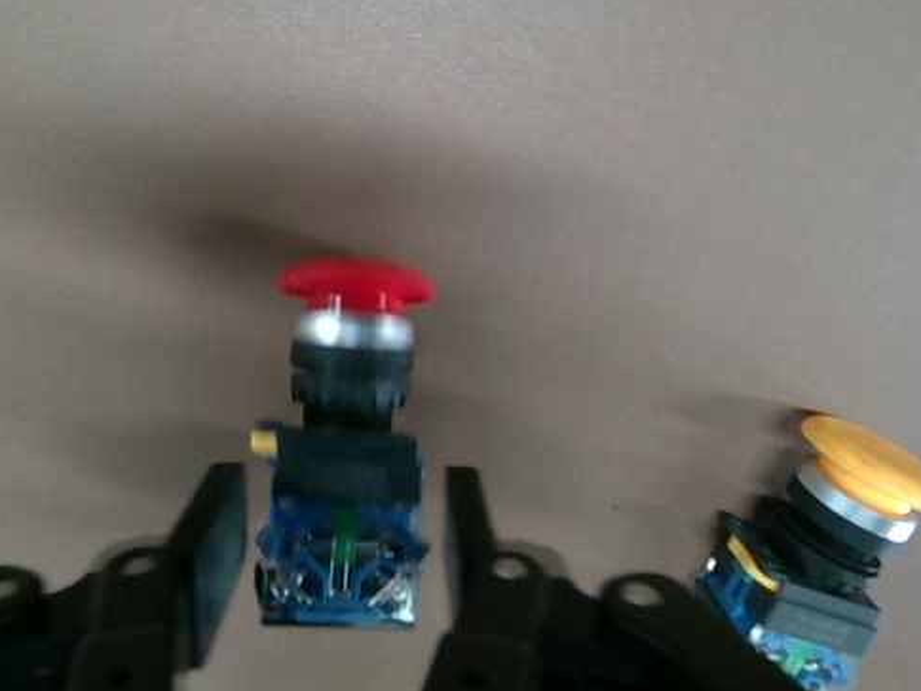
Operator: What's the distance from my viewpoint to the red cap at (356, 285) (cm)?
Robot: 16.4 cm
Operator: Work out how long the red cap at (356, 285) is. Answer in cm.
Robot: 3.8 cm
